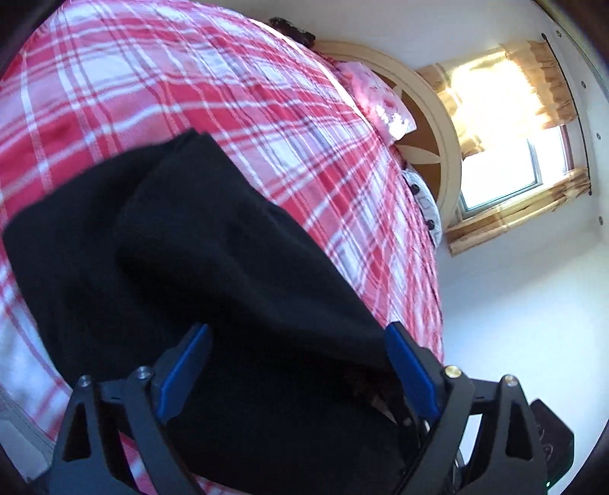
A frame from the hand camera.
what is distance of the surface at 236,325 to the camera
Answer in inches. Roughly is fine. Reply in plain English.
The range from the camera to the surface at 236,325 is 5 in.
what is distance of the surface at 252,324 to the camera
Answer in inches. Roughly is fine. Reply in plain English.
The range from the camera to the surface at 252,324 is 5 in.
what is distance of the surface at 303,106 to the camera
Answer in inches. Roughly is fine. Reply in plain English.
The range from the camera to the surface at 303,106 is 14 in.
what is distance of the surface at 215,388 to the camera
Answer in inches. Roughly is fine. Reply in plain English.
The range from the camera to the surface at 215,388 is 4 in.
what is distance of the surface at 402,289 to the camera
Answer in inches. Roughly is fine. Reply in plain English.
The range from the camera to the surface at 402,289 is 18 in.
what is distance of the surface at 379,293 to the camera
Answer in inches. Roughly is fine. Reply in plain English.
The range from the camera to the surface at 379,293 is 14 in.
